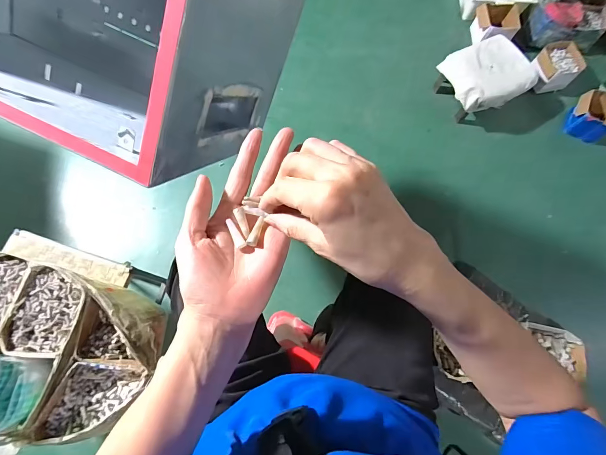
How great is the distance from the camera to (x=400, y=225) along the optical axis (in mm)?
224

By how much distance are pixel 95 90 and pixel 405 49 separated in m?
1.227

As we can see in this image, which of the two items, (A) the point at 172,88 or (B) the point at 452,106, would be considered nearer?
(A) the point at 172,88

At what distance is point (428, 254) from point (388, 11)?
1544 mm

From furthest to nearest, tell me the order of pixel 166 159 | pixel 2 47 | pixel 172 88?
1. pixel 2 47
2. pixel 166 159
3. pixel 172 88

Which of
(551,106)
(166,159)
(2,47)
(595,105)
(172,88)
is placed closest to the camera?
(172,88)

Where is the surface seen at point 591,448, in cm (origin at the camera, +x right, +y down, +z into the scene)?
(21.1, 16.2, 24.0)

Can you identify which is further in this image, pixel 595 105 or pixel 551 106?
pixel 551 106

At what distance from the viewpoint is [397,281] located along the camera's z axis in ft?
0.714

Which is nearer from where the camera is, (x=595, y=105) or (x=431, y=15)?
(x=595, y=105)

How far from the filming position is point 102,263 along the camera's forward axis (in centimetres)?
75.6

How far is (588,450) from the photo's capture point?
24.0 cm

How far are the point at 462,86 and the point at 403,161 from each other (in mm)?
348

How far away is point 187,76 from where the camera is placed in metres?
0.308

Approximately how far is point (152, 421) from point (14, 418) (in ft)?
1.640

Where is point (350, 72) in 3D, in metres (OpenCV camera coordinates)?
(0.198, -0.642, 1.361)

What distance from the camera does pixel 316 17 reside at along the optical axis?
1.341 m

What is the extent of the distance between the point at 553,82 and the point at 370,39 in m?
0.740

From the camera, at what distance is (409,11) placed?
1427 mm

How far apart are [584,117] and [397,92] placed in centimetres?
68.8

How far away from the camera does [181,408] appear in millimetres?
253

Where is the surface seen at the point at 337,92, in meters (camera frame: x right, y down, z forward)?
(0.139, -0.553, 1.343)

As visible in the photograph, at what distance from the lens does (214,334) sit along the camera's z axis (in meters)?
0.242
